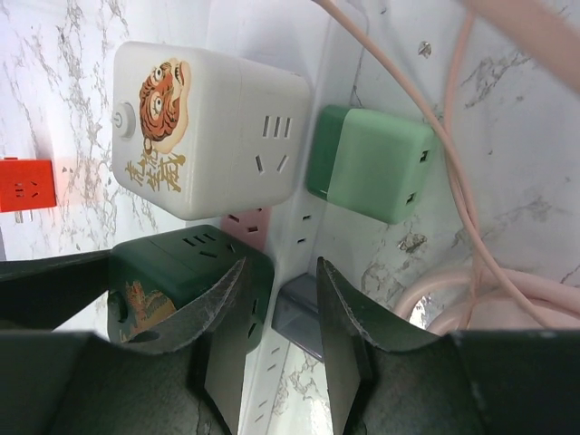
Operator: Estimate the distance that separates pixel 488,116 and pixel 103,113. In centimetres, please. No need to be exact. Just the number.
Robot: 32
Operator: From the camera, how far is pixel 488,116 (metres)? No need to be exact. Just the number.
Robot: 0.14
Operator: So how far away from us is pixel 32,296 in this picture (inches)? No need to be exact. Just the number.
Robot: 6
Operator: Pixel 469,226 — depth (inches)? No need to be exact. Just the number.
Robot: 6
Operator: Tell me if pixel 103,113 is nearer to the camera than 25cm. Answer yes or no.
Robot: no
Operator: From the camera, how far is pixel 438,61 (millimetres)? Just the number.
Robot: 144
